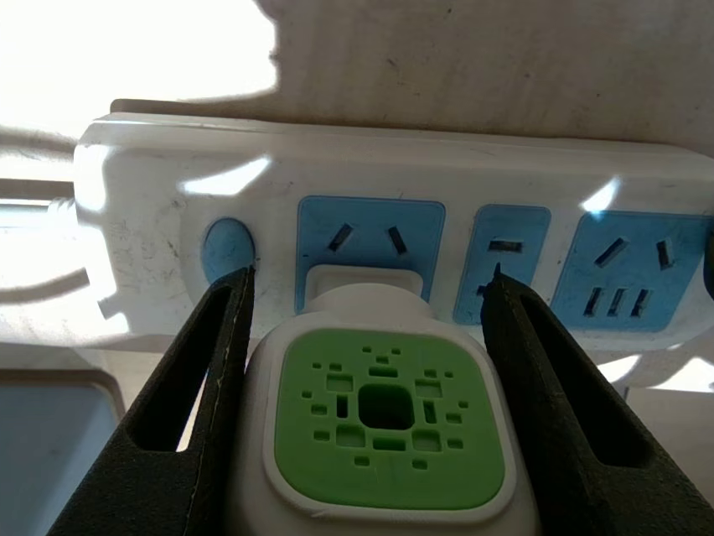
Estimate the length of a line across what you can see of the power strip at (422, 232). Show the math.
True size ≈ 15.3 cm
Edges: (86, 222), (705, 242)
Size in pixels = √((705 − 86)² + (242 − 222)²) = 619 px
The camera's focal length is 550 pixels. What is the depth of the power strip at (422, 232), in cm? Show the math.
Distance = focal length × true size / size in pixels = 550 × 15.3 / 619 = 13.6 cm
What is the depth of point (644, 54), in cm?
14.9
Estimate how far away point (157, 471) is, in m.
0.07
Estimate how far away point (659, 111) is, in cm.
15.7
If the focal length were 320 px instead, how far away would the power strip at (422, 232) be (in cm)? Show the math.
Distance = focal length × true size / size in pixels = 320 × 15.3 / 619 = 7.9 cm
